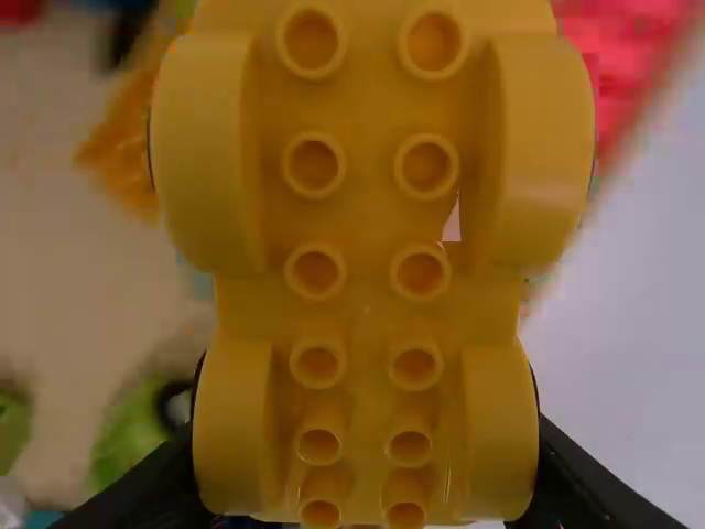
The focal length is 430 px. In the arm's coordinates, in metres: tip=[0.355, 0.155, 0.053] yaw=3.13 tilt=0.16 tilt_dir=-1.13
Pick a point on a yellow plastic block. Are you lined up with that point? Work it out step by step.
Yellow plastic block: pixel (322, 132)
Spot straight below the gripper: (364, 424)
Gap right in the picture: about -0.005 m
Gap up in the picture: about 0.061 m
Picture right, in the arm's axes = (cos(yaw), sin(yaw)) = (cos(3.13), sin(3.13)) = (-1.000, 0.012)
Picture up, in the arm's axes = (-sin(yaw), cos(yaw)) = (-0.012, -1.000)
Move = gap right * picture right + gap up * picture up = -0.005 * (-1.000, 0.012) + 0.061 * (-0.012, -1.000) = (0.004, -0.061) m
New position = tip + move = (0.355, 0.155) + (0.004, -0.061) = (0.359, 0.094) m
Distance to move = sqrt(0.004^2 + (-0.061)^2) = 0.061 m
Lined up (within 0.02 m)? 0.061 >= 0.02, so no
